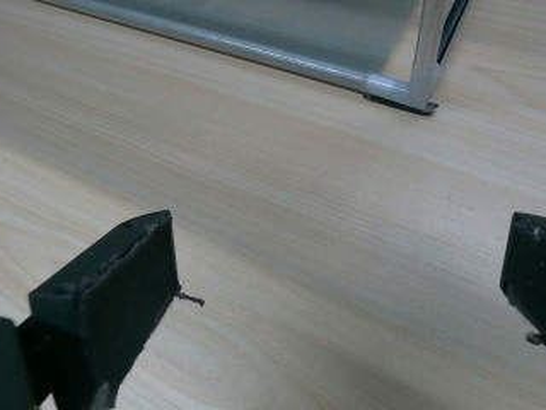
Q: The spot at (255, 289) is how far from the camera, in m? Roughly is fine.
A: 0.17 m
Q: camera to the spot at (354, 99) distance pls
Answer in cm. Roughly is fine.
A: 21 cm
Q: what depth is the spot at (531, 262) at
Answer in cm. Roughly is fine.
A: 7 cm
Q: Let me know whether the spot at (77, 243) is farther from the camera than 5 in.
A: yes
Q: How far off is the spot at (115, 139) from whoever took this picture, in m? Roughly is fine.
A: 0.22 m
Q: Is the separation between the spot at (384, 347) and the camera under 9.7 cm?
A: no
